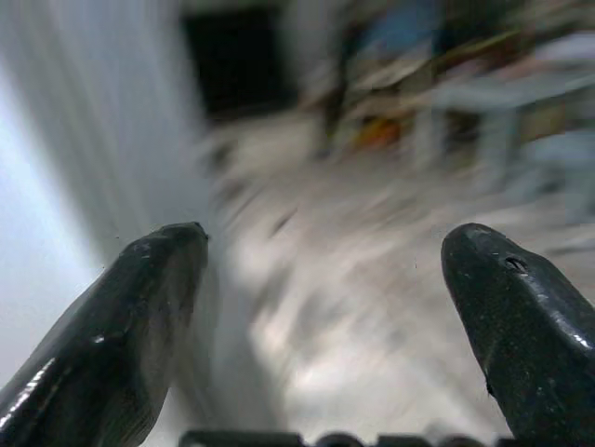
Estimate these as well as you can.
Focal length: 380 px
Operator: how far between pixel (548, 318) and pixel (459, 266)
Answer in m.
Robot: 0.03 meters
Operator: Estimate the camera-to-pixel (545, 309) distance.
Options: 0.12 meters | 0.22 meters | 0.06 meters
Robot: 0.06 meters
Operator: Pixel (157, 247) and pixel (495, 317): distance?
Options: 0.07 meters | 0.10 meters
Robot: 0.07 meters
